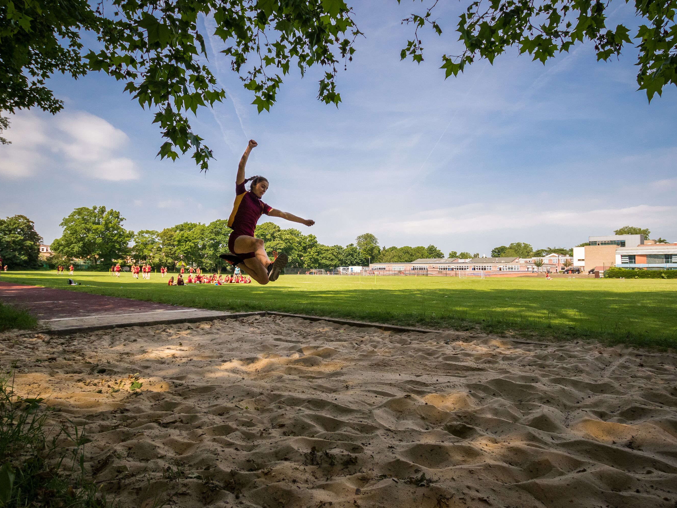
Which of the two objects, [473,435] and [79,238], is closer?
[473,435]

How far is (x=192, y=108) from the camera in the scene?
3.64 meters

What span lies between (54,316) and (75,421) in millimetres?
7294

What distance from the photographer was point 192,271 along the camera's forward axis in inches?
2669

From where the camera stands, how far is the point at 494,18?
15.4ft

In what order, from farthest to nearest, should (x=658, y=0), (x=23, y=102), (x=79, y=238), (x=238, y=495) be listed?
(x=79, y=238)
(x=23, y=102)
(x=658, y=0)
(x=238, y=495)

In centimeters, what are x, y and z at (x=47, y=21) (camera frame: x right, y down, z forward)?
(-459, -366, 559)

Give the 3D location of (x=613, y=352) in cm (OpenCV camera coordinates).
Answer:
(384, 137, 496)

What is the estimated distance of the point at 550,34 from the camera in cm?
472

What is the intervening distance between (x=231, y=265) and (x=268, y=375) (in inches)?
95.8

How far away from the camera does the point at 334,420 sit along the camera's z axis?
2755mm

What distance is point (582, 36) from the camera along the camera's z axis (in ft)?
14.8

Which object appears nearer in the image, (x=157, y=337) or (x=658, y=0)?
(x=658, y=0)

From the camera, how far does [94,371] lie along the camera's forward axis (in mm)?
3983

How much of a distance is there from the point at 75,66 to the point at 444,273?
7465cm

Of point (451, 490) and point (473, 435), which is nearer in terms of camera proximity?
point (451, 490)

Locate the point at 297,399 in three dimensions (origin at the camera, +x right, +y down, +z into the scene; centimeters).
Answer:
(-37, 131, 320)

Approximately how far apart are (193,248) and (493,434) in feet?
266

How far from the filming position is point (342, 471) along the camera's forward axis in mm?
2111

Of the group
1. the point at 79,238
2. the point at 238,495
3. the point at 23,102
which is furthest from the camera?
the point at 79,238

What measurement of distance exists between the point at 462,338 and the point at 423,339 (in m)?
0.65

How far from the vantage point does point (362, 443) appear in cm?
243

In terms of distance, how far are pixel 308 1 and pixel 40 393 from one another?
5.06 m
